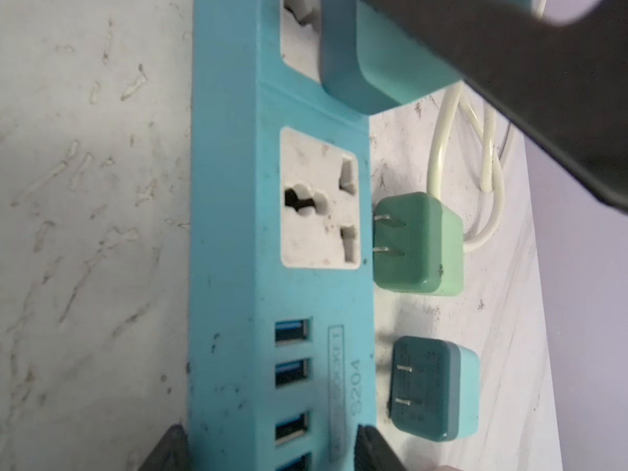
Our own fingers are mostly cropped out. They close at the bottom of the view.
- does the tool need to go right to center on the green adapter at pixel (416, 228)
Answer yes or no.
- Yes.
- Which is closer to the gripper's fingertips, the blue power strip at pixel (283, 365) or the teal adapter at pixel (437, 370)?
- The blue power strip is nearest.
- Teleop check — nudging the hand 10cm forward, would it still be short of the green adapter at pixel (416, 228)? Answer yes or no.
- No.
